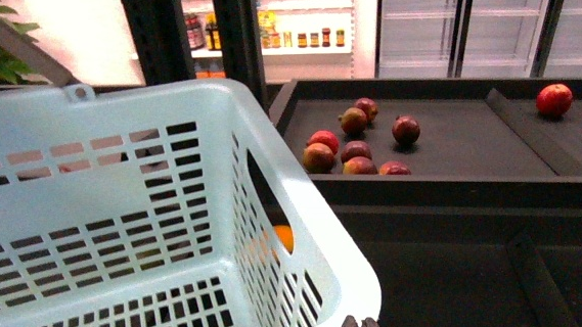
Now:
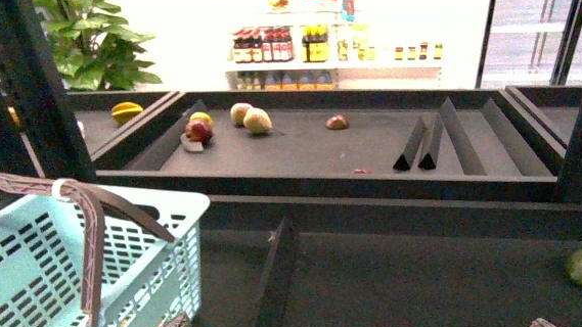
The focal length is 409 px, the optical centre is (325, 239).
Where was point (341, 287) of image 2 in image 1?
hidden
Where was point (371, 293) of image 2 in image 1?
hidden
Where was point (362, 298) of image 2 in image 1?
out of view
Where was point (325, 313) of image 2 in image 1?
out of view
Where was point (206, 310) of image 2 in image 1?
out of view
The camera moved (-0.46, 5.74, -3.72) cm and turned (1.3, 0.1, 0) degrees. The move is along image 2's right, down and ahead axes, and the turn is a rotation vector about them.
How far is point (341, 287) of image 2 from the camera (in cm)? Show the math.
Same point in image 1: hidden, so can't triangulate
Estimated depth: about 70.8 cm
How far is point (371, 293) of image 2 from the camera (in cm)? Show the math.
Same point in image 1: hidden, so can't triangulate
Estimated depth: about 69.4 cm
